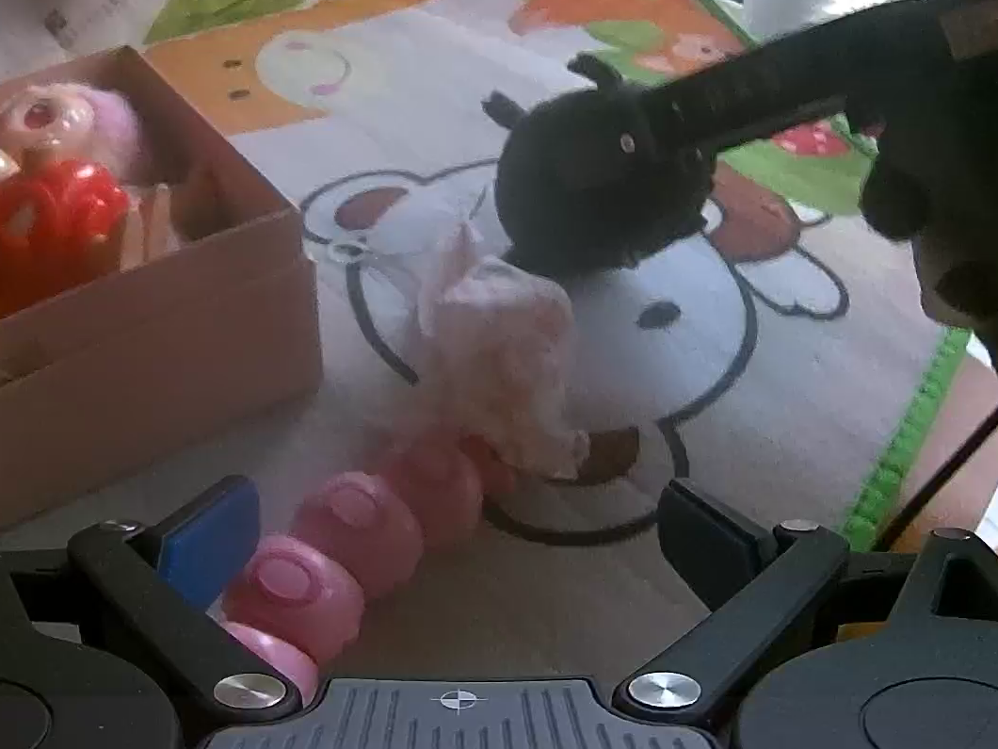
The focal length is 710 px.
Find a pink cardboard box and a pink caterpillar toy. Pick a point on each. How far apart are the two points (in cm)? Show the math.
Pink cardboard box: at (116, 371), depth ≈ 17.3 cm
Pink caterpillar toy: at (294, 606), depth ≈ 14.3 cm
Gap in the image plane ≈ 7.4 cm
Depth gap = 17.3 - 14.3 = 3.0 cm
Distance = √(gap in the image plane² + depth gap²) = √(7.4² + 3.0²) = 8.0 cm
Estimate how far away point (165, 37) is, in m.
0.578
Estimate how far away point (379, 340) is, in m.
0.248
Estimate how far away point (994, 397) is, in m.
0.243
